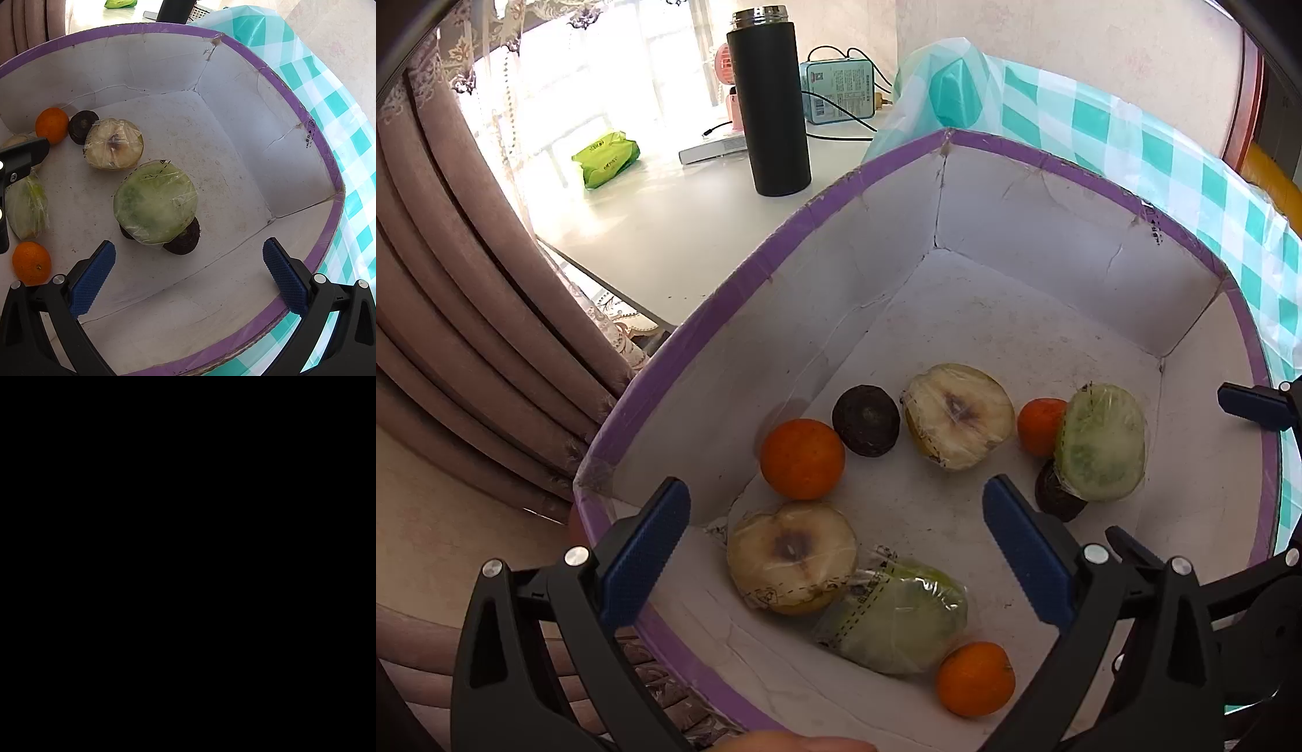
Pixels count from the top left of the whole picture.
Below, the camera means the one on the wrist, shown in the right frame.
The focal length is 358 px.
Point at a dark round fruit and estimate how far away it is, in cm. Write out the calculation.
Location: (867, 421)
Edge pixels: (846, 391), (889, 451)
Size in the image = √((889 - 846)² + (451 - 391)²) = 74 px
Physical size ≈ 4.2 cm
Distance = focal length · physical size / size in the image = 358 · 4.2 / 74 = 20.3 cm
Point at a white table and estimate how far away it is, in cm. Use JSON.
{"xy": [654, 220], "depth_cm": 35.8}
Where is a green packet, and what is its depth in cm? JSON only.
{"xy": [606, 158], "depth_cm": 46.7}
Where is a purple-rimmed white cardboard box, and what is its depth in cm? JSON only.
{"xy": [701, 347], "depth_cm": 12.9}
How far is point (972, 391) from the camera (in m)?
0.193
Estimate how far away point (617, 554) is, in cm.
6.5
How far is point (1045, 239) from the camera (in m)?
0.232
